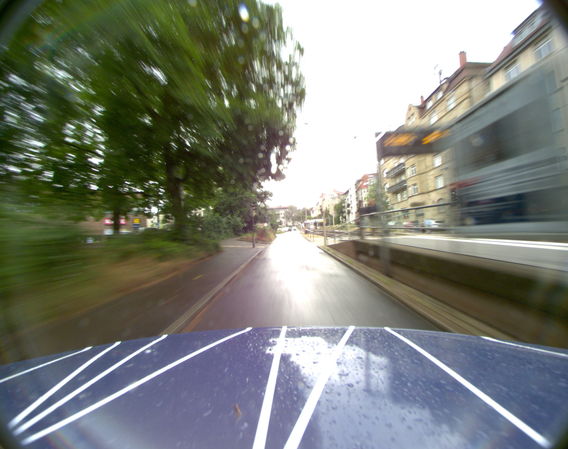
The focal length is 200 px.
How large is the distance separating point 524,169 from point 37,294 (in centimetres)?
737

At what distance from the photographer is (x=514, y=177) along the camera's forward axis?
90.9 inches

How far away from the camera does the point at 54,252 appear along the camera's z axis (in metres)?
4.20

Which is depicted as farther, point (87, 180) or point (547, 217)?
point (87, 180)

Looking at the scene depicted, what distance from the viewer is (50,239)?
3.98 meters

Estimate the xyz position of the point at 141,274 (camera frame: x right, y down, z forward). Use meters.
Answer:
(-4.23, 1.39, 5.86)

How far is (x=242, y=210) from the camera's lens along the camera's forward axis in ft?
87.7

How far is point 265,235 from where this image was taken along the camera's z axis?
20.1 m

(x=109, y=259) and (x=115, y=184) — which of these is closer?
(x=109, y=259)

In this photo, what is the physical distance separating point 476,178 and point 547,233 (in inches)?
39.6

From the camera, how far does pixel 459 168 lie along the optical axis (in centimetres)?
300

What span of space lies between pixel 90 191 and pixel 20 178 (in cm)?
660

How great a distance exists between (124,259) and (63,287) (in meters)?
2.00

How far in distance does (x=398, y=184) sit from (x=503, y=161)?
4252 centimetres

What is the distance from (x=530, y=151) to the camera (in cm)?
214

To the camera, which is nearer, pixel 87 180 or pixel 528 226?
pixel 528 226

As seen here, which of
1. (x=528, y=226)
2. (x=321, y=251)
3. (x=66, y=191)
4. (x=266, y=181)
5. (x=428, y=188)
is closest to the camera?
(x=528, y=226)

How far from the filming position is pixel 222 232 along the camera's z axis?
846 inches

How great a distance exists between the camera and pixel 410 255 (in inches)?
161

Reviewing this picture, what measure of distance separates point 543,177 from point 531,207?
32 centimetres

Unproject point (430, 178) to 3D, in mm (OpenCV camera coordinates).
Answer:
(23182, -7713, 31847)

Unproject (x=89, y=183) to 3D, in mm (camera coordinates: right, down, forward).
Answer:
(-17724, -3939, 18115)

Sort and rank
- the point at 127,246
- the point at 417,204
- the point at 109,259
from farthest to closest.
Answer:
the point at 417,204 > the point at 127,246 > the point at 109,259
